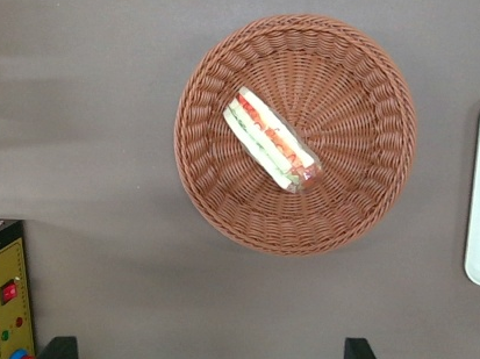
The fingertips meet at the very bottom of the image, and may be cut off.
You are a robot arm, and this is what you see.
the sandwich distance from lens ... 50.5 centimeters
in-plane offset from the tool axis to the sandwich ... 4.0 centimeters right / 6.0 centimeters up
